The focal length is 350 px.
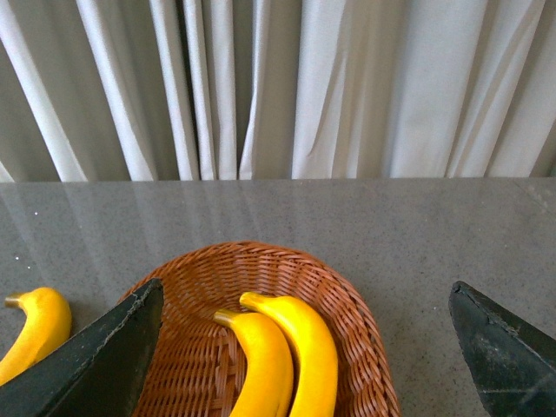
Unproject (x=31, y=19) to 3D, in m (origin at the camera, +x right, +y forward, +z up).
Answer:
(-0.373, 0.520, 0.293)

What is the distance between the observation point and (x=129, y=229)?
1.740ft

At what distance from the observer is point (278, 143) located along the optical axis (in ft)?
2.092

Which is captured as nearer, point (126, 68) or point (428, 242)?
point (428, 242)

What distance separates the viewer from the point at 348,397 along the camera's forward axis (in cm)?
27.9

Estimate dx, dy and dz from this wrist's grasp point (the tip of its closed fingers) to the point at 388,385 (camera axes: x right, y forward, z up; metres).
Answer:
(0.071, 0.146, -0.101)

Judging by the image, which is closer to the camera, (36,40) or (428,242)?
(428,242)

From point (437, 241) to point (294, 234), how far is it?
206 mm

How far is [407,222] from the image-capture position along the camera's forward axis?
0.534 metres

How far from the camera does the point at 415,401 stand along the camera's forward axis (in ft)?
0.997

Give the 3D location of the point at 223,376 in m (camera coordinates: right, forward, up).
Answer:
(-0.049, 0.313, -0.149)

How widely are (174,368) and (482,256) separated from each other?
0.410 metres

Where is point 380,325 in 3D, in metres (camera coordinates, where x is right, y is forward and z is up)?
(0.111, 0.375, -0.123)

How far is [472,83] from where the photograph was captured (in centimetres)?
54.6

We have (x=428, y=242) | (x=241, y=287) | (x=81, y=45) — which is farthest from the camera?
(x=81, y=45)

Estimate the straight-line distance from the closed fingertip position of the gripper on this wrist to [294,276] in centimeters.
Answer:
27.5

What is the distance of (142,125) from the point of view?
2.021 feet

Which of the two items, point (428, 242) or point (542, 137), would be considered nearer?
point (428, 242)

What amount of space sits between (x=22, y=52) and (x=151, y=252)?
1.218 ft

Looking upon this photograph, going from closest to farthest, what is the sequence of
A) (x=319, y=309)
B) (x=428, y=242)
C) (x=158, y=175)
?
(x=319, y=309), (x=428, y=242), (x=158, y=175)

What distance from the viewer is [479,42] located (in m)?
0.506

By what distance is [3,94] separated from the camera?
0.587 m

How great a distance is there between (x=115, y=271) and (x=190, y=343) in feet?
0.576

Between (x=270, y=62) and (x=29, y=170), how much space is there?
51.8 centimetres

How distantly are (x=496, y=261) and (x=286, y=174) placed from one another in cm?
37.5

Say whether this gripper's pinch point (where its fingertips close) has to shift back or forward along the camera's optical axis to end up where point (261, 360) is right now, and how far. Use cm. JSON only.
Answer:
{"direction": "forward", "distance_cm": 18.3}

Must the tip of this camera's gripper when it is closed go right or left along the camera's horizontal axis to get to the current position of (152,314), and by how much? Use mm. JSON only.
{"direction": "left", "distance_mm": 41}
